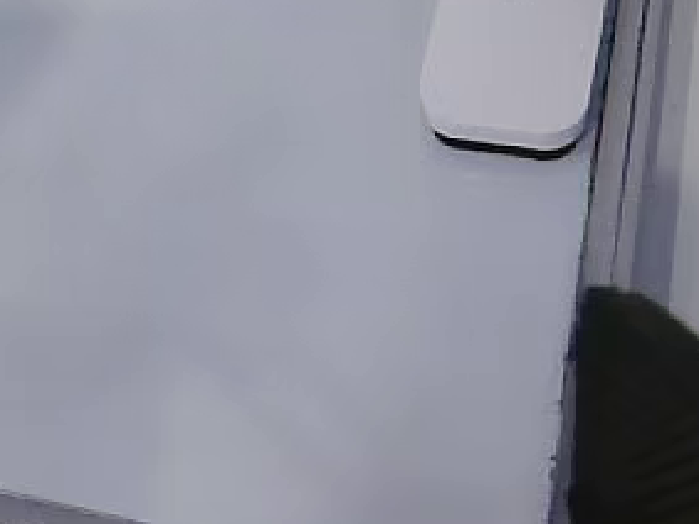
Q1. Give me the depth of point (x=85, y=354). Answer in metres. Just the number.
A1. 0.429

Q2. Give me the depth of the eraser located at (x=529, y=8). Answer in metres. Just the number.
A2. 0.448

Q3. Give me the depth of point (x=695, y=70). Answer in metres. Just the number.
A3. 0.463

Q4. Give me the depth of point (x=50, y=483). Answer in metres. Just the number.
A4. 0.405

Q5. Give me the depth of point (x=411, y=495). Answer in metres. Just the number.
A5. 0.389

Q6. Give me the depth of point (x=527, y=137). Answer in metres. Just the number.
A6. 0.429

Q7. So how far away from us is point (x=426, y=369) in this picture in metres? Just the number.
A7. 0.410

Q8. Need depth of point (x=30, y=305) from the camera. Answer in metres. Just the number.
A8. 0.442

